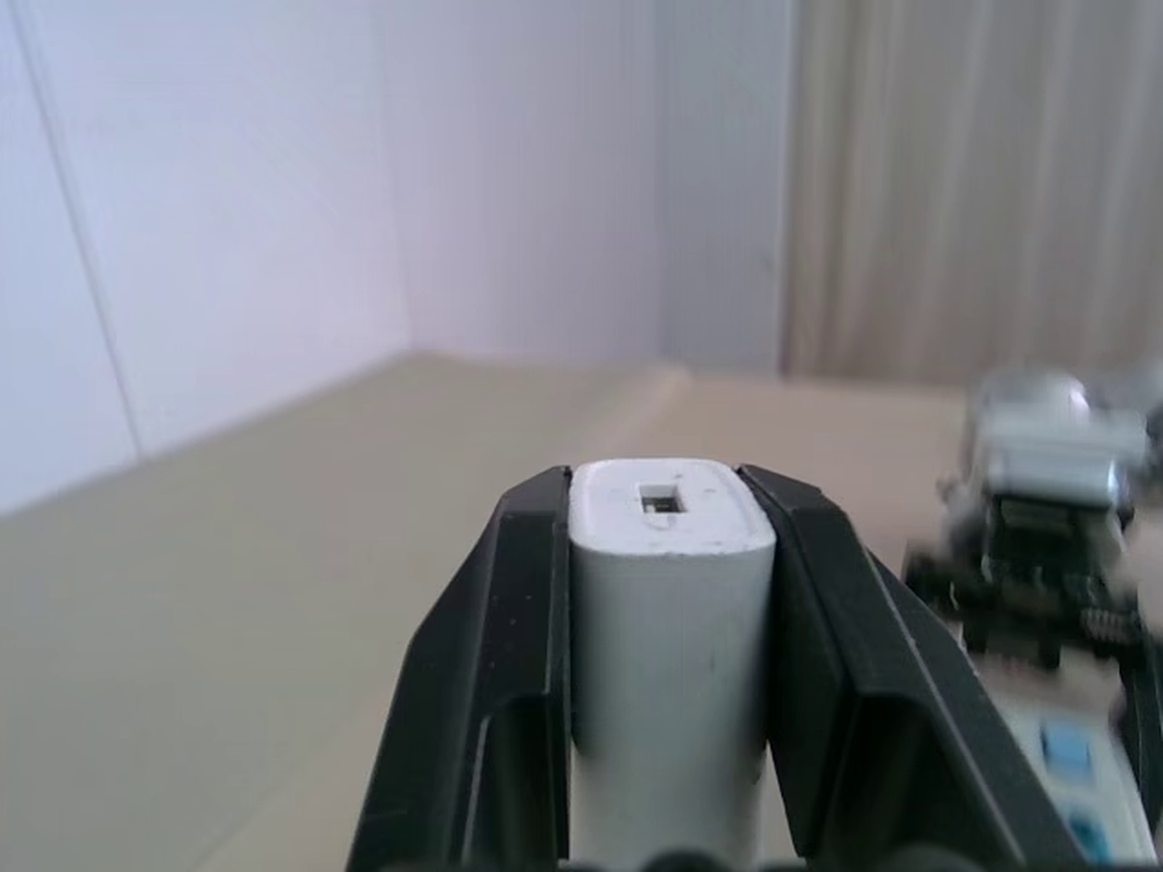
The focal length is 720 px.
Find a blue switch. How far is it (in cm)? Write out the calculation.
Location: (1063, 740)
Endpoints: (1043, 751), (1089, 751)
Size in the image = 1089 - 1043 = 46 px
Real size ~ 1.5 cm
Depth = focal length * real size / size in the image = 720 * 1.5 / 46 = 23.5 cm
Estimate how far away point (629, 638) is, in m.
0.072
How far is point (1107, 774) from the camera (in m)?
0.224
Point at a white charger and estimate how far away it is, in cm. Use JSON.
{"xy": [673, 536], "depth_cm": 7.3}
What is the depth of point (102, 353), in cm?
61.6
